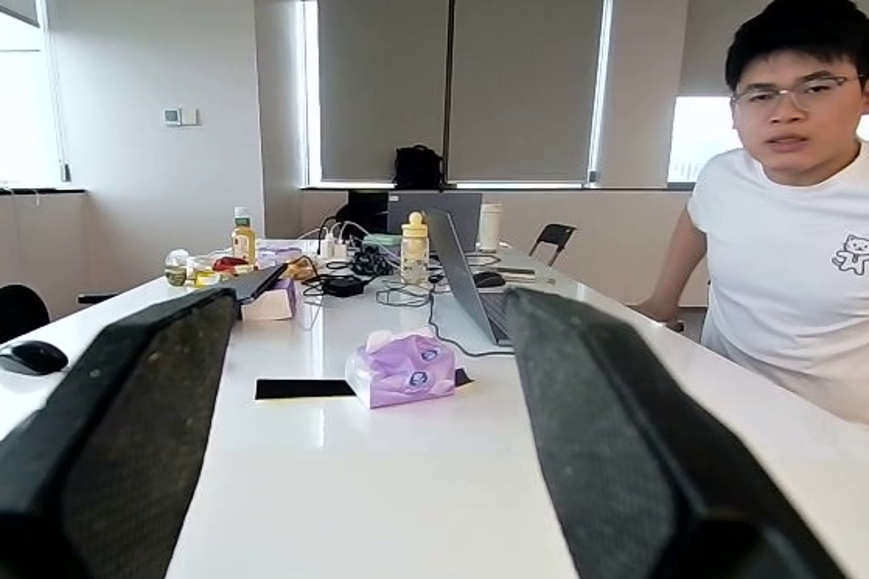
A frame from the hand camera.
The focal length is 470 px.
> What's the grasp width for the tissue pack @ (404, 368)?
83 mm.
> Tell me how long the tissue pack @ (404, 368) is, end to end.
144 mm.
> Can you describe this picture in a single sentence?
Seen between two dark gripper jaws, a long white table holds a purple pack, a laptop, cables and bottles, while a person in glasses leans beside it in a room with window blinds.
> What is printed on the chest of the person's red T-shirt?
The T-shirt is white, not red, and it has a small cartoon animal on the chest.
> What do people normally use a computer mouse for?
It is used to move a pointer and click on things on a computer screen.
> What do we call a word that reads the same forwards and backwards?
It is called a palindrome.
